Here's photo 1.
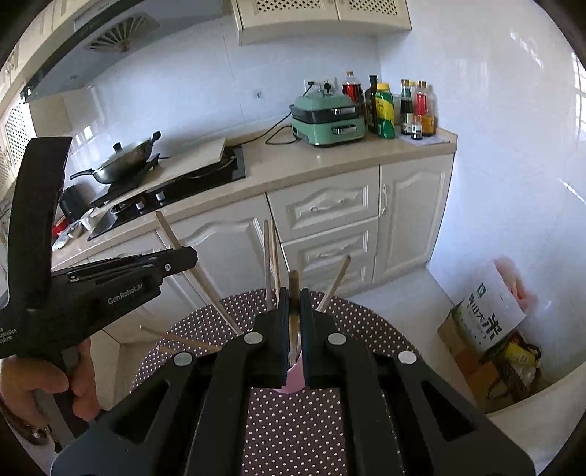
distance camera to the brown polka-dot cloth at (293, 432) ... 0.236 m
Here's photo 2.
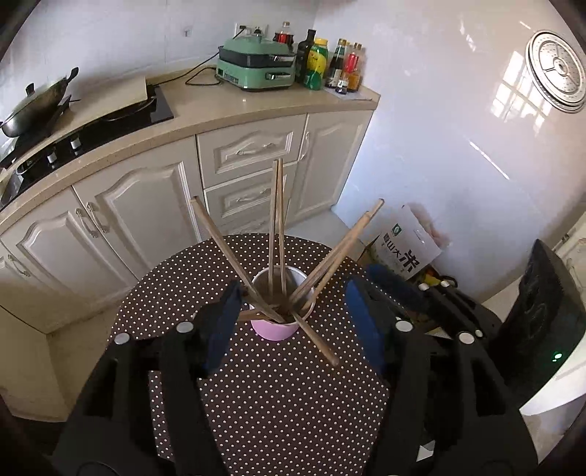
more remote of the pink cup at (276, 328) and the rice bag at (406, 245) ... The rice bag
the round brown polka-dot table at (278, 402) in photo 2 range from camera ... 0.254 m
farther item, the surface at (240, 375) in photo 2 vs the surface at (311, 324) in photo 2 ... The surface at (311, 324) in photo 2
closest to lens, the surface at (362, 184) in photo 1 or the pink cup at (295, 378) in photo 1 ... The pink cup at (295, 378) in photo 1
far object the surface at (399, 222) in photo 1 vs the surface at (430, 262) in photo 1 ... The surface at (430, 262) in photo 1
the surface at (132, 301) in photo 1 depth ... 0.085 m
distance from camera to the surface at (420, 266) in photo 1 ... 1.214 m
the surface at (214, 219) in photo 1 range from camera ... 0.699 m
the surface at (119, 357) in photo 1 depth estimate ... 0.988 m
